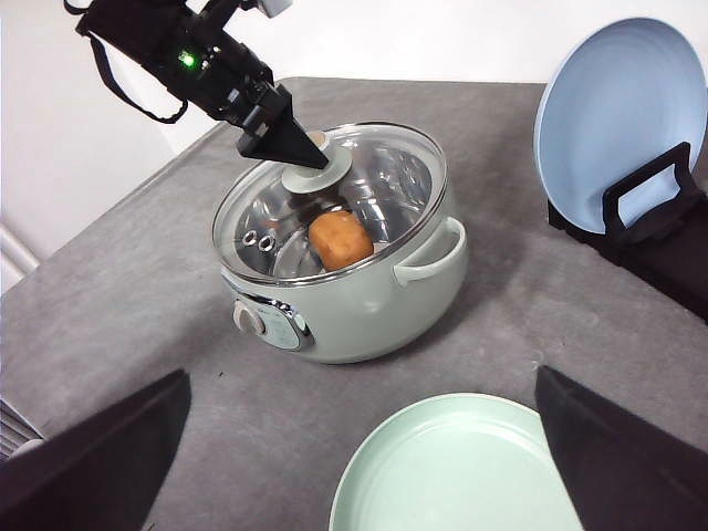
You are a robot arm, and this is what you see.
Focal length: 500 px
Give me the depth of point x=562, y=257.
A) 29.9 centimetres
B) 52.9 centimetres
C) 93.6 centimetres
B) 52.9 centimetres
Who's closer to the camera, point x=175, y=465 or point x=95, y=201?
A) point x=95, y=201
B) point x=175, y=465
B) point x=175, y=465
What is the depth value of point x=502, y=238?
A) 30.1 centimetres
B) 57.3 centimetres
B) 57.3 centimetres
How far does point x=62, y=127 lie from the point of view of this shot?
A) 254.0 centimetres
B) 138.0 centimetres
B) 138.0 centimetres
Range to point x=662, y=180?
A) 11.0 centimetres
B) 51.5 centimetres
C) 23.8 centimetres
B) 51.5 centimetres
How far does point x=502, y=238 sit from point x=662, y=180?
A) 36.2 centimetres
B) 16.7 centimetres
B) 16.7 centimetres
From where this photo was taken, how far away is point x=263, y=33?
A) 105.7 centimetres
B) 58.3 centimetres
A) 105.7 centimetres
